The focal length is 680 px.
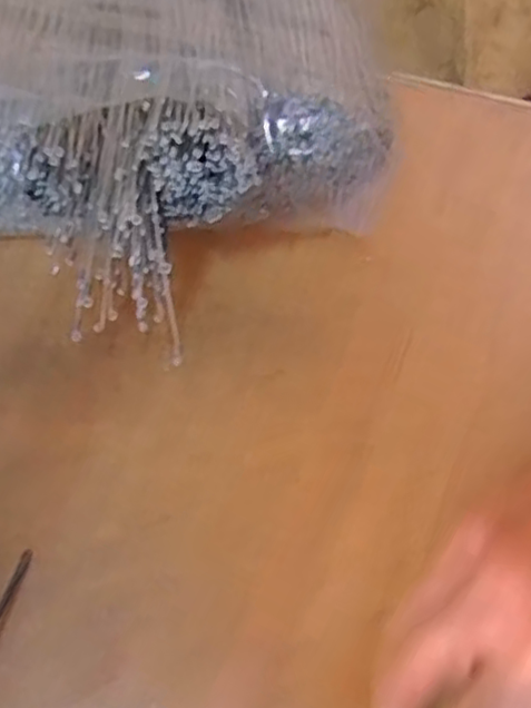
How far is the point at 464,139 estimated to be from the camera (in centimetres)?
38.5

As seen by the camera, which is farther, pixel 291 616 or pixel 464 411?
pixel 464 411

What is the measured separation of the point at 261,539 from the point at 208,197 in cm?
14.0

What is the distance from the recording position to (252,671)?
250mm

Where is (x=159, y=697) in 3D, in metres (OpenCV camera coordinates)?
(-0.042, 0.136, 0.245)

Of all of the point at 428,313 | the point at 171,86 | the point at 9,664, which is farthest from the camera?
the point at 428,313

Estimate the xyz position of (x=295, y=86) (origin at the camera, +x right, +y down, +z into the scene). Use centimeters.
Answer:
(1.1, -10.2, 30.1)

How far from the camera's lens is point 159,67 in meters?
0.30

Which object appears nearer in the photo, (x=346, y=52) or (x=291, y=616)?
(x=291, y=616)

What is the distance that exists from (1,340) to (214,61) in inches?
6.01

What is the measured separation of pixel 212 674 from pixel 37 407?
143 millimetres

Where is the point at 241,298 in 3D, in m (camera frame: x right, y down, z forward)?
(-0.012, -0.023, 0.336)

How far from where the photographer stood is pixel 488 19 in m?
0.42

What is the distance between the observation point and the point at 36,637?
255 millimetres

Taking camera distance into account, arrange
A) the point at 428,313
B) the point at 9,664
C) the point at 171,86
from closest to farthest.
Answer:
1. the point at 9,664
2. the point at 171,86
3. the point at 428,313

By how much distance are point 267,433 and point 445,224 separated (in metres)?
0.14

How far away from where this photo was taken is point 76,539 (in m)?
0.28

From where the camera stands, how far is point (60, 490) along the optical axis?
0.29 m

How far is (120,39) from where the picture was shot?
1.031 ft

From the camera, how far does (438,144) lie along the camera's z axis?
0.38 m

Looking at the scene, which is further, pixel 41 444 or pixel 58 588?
pixel 41 444

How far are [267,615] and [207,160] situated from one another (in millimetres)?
180
